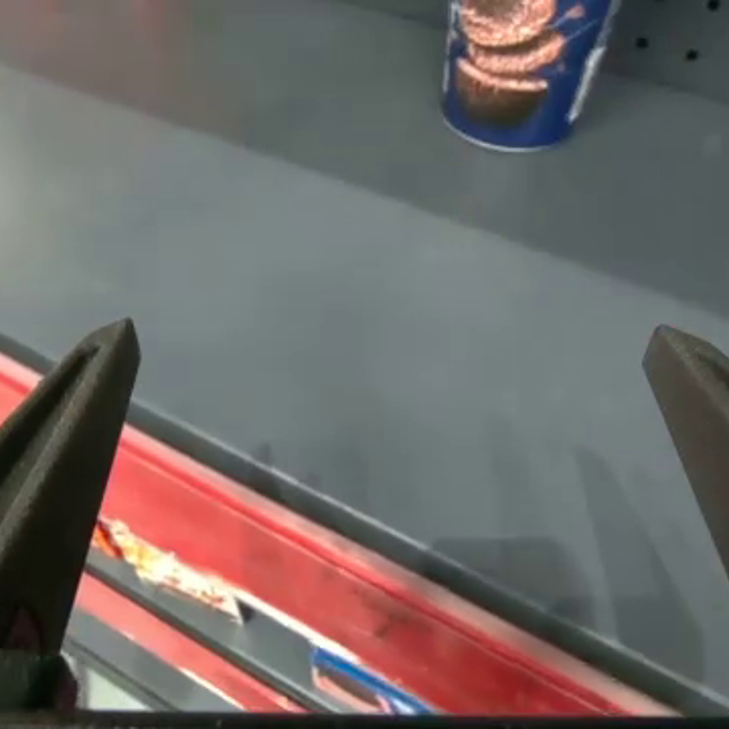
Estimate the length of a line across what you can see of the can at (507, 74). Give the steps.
Actual size ≈ 7.0 cm
Opposite edges: (444, 74), (594, 74)
Size in the image = 594 − 444 = 150 px
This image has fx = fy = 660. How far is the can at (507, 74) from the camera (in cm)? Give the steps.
Depth = focal length × actual size / size in the image = 660 × 7.0 / 150 = 30.8 cm
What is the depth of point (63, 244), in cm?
28.5
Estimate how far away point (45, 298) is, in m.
0.266
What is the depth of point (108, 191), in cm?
30.6
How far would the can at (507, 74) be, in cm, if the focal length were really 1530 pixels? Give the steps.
Depth = focal length × actual size / size in the image = 1530 × 7.0 / 150 = 71.4 cm
